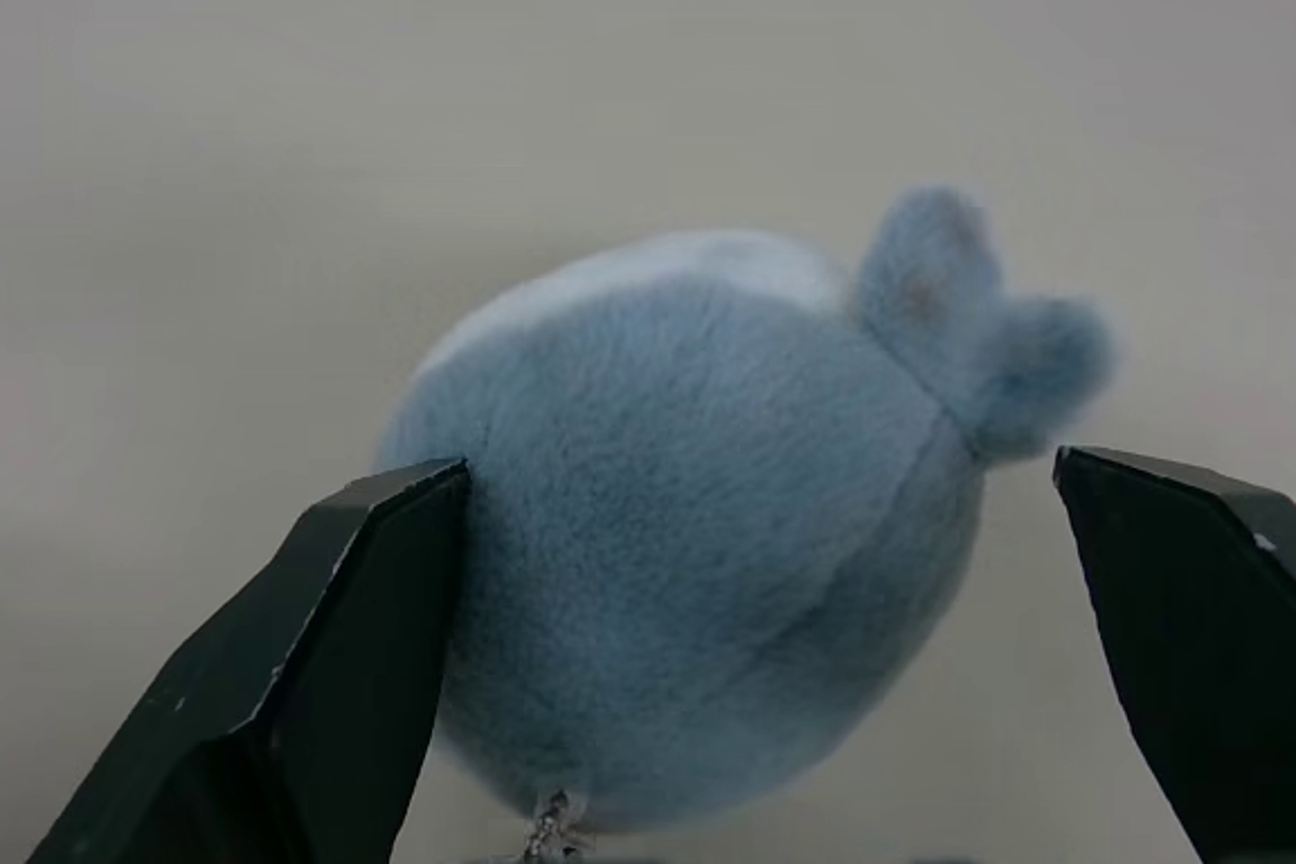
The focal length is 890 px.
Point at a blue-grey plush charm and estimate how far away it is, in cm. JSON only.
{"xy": [691, 525], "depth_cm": 9.0}
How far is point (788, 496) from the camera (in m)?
0.089
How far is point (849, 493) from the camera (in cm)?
9.0
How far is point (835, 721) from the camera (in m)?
0.096
